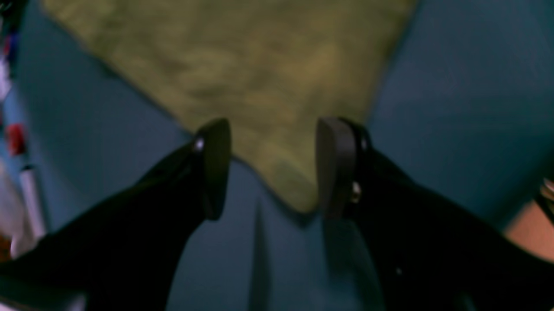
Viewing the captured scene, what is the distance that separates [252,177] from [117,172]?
0.483 ft

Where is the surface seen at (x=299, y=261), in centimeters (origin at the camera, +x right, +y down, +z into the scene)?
(1.1, 6.2, 14.0)

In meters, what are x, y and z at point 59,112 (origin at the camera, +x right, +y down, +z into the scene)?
(-0.236, -0.049, 0.247)

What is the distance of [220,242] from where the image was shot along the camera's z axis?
168 mm

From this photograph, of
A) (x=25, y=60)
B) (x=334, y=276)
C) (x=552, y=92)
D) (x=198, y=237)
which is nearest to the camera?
(x=552, y=92)

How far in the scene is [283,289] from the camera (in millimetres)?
148

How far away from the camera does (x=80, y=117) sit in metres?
0.23

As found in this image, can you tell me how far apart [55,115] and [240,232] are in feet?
0.85

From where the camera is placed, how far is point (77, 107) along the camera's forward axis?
230mm

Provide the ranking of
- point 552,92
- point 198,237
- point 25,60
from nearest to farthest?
point 552,92 → point 198,237 → point 25,60

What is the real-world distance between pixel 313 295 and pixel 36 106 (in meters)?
0.37

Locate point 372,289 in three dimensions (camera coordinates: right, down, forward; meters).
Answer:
(0.047, 0.069, 0.122)

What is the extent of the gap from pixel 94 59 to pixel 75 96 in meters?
0.05

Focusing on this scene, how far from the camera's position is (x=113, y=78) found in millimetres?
197

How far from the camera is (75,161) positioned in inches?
9.75

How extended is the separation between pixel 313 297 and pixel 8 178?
48.8 cm

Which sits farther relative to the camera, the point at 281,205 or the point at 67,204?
the point at 67,204

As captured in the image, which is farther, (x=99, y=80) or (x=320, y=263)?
(x=99, y=80)

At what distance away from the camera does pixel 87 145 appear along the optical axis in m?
0.23

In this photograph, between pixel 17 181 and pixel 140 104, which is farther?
pixel 17 181

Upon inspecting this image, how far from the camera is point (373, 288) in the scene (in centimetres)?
12.2

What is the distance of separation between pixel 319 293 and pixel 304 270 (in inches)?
0.61

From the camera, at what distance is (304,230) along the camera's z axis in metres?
0.14
